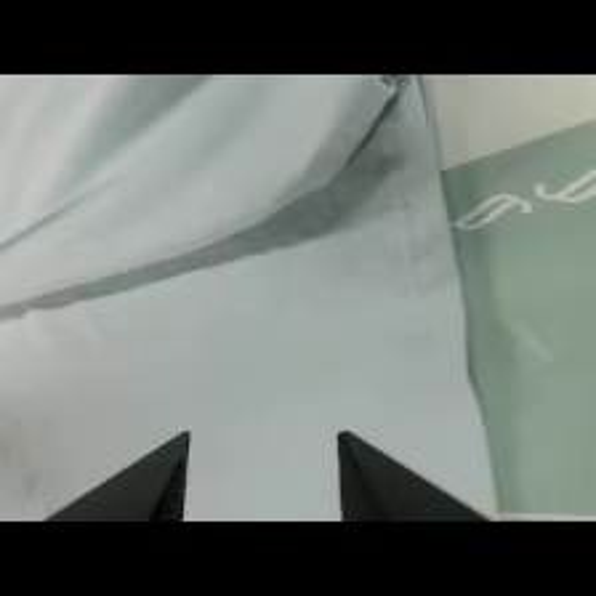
1. dist the point at (x=283, y=408) to the point at (x=291, y=427) in m? A rough figure will do.
0.01 m.
2. The point at (x=288, y=264) nearer to the lens than the point at (x=496, y=347)? (yes/no)
No.
3. Estimate how far from the lens the point at (x=208, y=371) is. [m] A rough figure will do.
0.33 m.
4. how far away is the point at (x=299, y=424) from the camera in this shot
[m] A rough figure will do.
0.30 m.
5. So how far away from us is the point at (x=291, y=427) in this picture in m? A rough figure will do.
0.31 m.
